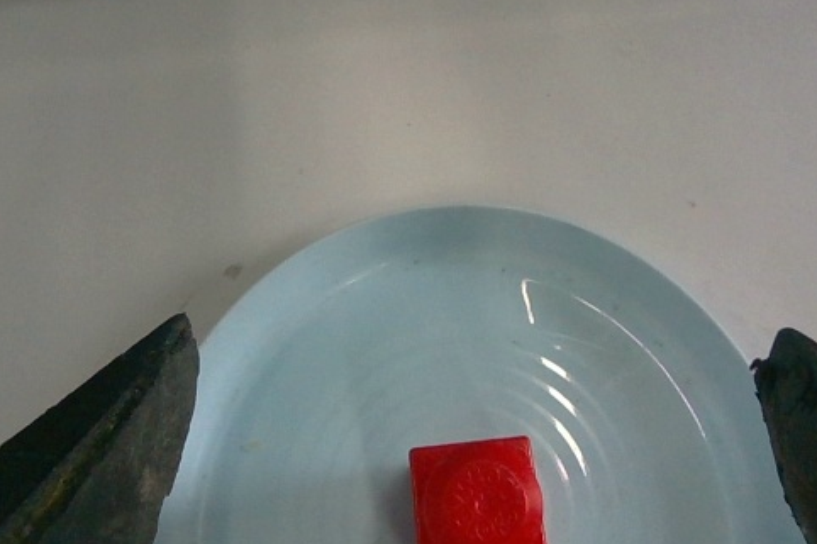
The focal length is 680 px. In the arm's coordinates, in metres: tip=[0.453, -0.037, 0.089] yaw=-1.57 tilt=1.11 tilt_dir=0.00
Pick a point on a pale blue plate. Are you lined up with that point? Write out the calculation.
Pale blue plate: at (375, 448)
Where the gripper would land if lowered vertically: (454, 444)
Gap right in the image ≈ -0.021 m
Gap up in the image ≈ 0.010 m
Image right, in the arm's axes = (cos(yaw), sin(yaw)) = (cos(-1.57), sin(-1.57)) = (0.001, -1.000)
Image up, in the arm's axes = (-sin(yaw), cos(yaw)) = (1.000, 0.001)
Move = gap right × image right + gap up × image up = -0.021 × (0.001, -1.000) + 0.010 × (1.000, 0.001) = (0.010, 0.021) m
New position = tip + move = (0.453, -0.037) + (0.010, 0.021) = (0.463, -0.016) m
Length of the move = √(0.010² + 0.021²) = 0.023 m
Lined up (within 0.02 m)? 0.023 ≥ 0.02, so no
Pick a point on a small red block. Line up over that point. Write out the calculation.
Small red block: at (482, 509)
Where the gripper would land if lowered vertically: (454, 444)
Gap right in the image ≈ 0.006 m
Gap up in the image ≈ -0.014 m
Image right, in the arm's axes = (cos(yaw), sin(yaw)) = (cos(-1.57), sin(-1.57)) = (0.001, -1.000)
Image up, in the arm's axes = (-sin(yaw), cos(yaw)) = (1.000, 0.001)
Move = gap right × image right + gap up × image up = 0.006 × (0.001, -1.000) + (-0.014) × (1.000, 0.001) = (-0.014, -0.006) m
New position = tip + move = (0.453, -0.037) + (-0.014, -0.006) = (0.439, -0.043) m
Length of the move = √((-0.014)² + (-0.006)²) = 0.015 m
Lined up already (within 0.02 m)? 0.015 < 0.02, so yes
